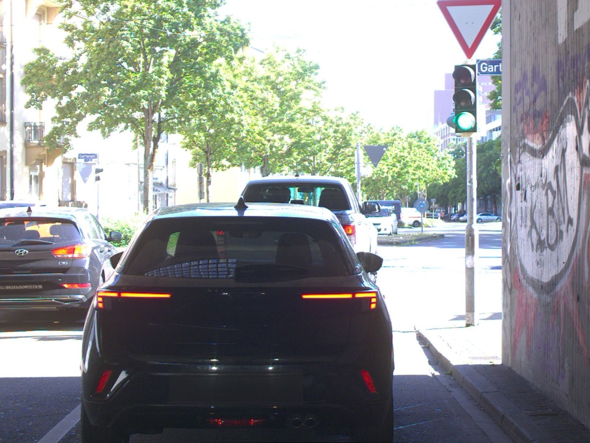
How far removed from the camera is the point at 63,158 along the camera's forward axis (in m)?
60.0

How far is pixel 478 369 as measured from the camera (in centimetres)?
1148

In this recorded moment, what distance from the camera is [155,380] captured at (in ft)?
21.8

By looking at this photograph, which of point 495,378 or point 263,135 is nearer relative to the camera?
point 495,378

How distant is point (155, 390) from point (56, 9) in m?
55.3

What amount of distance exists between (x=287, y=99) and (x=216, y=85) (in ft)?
36.3

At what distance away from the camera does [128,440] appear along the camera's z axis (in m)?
6.64

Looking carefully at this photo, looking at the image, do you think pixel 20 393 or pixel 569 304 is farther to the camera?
pixel 20 393

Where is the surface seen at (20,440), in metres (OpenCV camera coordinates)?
(-1.77, 1.40, 8.18)

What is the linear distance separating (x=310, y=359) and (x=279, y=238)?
2.39 ft

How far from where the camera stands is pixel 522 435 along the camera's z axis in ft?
27.4

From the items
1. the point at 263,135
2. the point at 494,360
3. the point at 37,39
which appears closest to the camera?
the point at 494,360

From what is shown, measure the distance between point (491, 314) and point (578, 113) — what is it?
858cm

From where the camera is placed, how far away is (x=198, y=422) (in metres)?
6.41

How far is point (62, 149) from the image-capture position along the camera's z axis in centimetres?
5344

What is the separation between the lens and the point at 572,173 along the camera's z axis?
8989 mm

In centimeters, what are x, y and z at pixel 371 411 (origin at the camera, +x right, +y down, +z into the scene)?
(41, 100, 668)

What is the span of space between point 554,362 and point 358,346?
11.0 ft

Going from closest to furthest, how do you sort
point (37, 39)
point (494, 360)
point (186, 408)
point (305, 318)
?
point (186, 408) < point (305, 318) < point (494, 360) < point (37, 39)

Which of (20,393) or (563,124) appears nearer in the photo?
(563,124)

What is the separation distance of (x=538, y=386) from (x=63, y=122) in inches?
2067

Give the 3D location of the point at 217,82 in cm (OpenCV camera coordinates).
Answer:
(-320, -566, 5175)

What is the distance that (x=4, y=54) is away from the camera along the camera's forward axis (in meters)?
54.7
